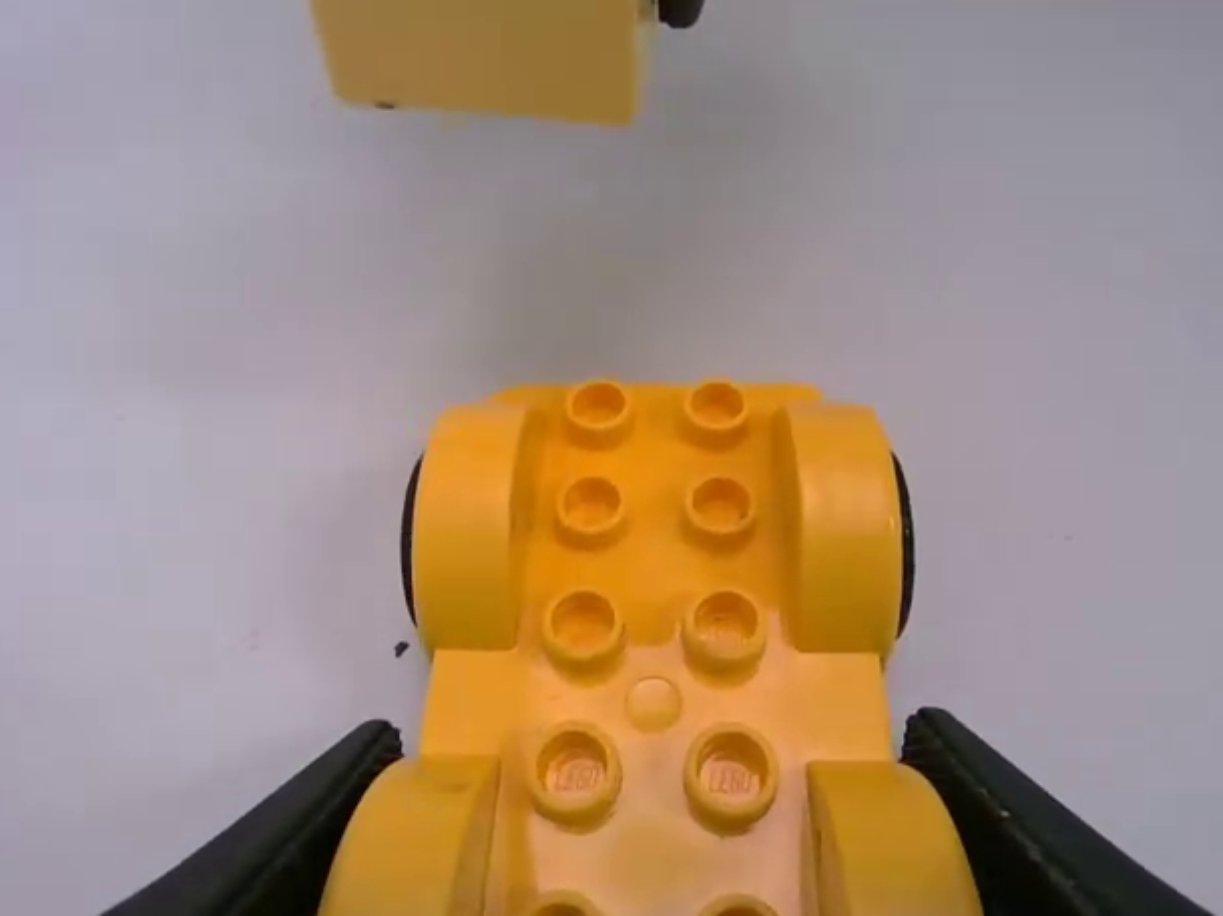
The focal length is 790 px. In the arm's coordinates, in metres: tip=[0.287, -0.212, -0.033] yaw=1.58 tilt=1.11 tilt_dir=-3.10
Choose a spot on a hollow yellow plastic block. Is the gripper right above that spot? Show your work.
Hollow yellow plastic block: at (557, 51)
Where the gripper would land: (651, 760)
Gap right in the image ~ -0.004 m
Gap up in the image ~ 0.055 m
Image right, in the arm's axes = (cos(yaw), sin(yaw)) = (cos(1.58), sin(1.58)) = (-0.009, 1.000)
Image up, in the arm's axes = (-sin(yaw), cos(yaw)) = (-1.000, -0.009)
Move = gap right * image right + gap up * image up = -0.004 * (-0.009, 1.000) + 0.055 * (-1.000, -0.009) = (-0.055, -0.004) m
Target = tip + move = (0.287, -0.212) + (-0.055, -0.004) = (0.232, -0.216) m
Distance to move = sqrt((-0.055)**2 + (-0.004)**2) = 0.055 m
Lined up (within 0.02 m)? 0.055 >= 0.02, so no
